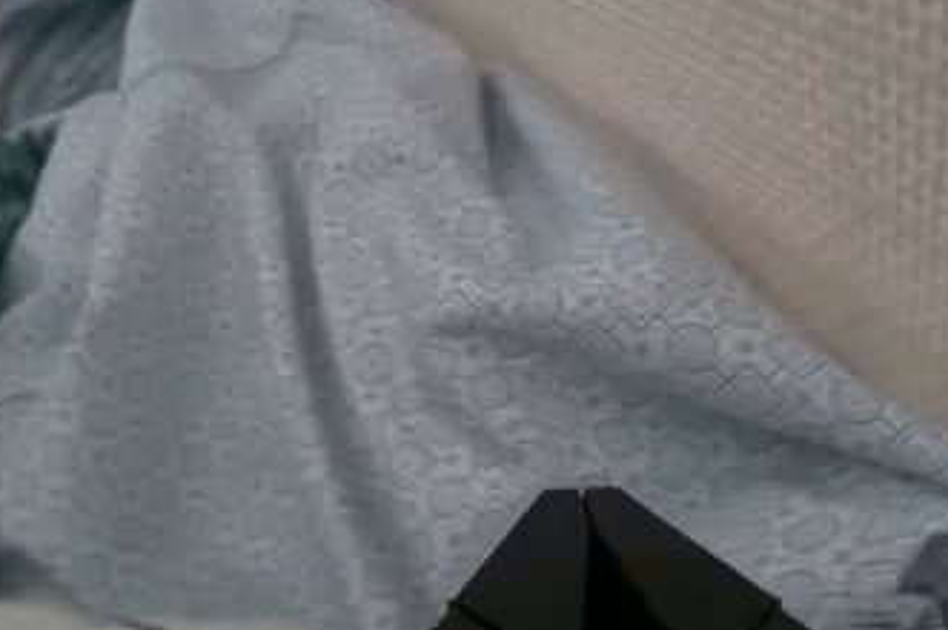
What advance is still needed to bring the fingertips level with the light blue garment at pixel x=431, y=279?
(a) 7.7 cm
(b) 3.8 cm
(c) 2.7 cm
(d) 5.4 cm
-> d
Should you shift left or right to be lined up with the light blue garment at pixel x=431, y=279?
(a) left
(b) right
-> a
